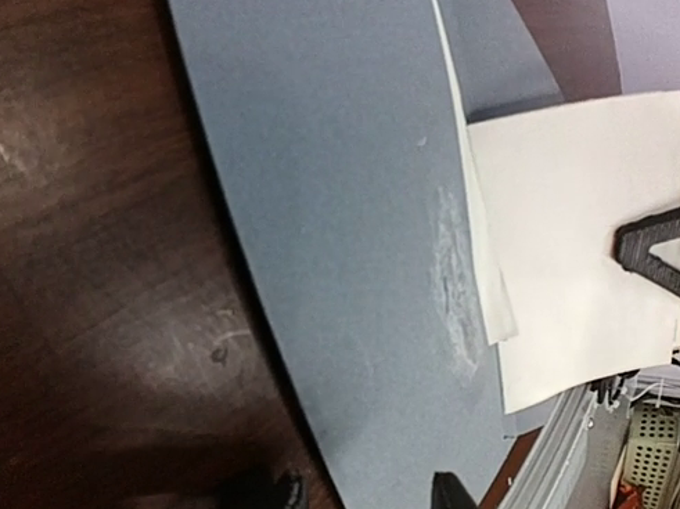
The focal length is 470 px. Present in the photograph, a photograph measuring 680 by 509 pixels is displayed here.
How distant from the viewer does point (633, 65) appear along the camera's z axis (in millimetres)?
443

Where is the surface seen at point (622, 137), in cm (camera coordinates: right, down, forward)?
(11.0, -4.6, 15.6)

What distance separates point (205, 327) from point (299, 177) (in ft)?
0.121

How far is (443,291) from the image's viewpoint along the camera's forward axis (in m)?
0.142

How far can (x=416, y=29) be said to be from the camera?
12.8cm

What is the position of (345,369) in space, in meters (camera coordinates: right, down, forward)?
(0.001, 0.028, 0.111)

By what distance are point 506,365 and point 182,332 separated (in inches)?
5.75

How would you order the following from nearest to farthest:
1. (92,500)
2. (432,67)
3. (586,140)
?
1. (92,500)
2. (432,67)
3. (586,140)

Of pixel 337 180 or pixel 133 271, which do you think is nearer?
pixel 133 271

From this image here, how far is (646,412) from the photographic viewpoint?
1.973 feet

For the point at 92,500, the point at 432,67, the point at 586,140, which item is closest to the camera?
the point at 92,500

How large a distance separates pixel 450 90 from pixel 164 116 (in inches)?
3.88

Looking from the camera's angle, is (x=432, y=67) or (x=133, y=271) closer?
(x=133, y=271)

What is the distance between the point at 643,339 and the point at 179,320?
201mm

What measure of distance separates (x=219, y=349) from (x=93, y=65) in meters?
0.057

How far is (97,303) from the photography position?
6.9 centimetres

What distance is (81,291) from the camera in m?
0.067

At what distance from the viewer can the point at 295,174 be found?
9.8 centimetres

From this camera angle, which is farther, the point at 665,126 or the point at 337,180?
the point at 665,126

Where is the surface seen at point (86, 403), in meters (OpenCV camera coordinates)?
(-0.042, 0.025, 0.068)

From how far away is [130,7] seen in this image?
69mm

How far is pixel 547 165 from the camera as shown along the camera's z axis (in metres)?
0.163

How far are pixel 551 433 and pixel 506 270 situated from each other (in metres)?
0.155
